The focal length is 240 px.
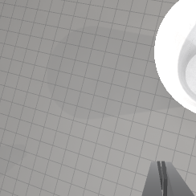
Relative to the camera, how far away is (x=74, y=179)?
287 mm

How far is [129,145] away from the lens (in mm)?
263

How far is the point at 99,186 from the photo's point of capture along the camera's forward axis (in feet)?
0.903

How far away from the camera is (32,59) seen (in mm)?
318

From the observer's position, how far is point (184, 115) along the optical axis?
240mm
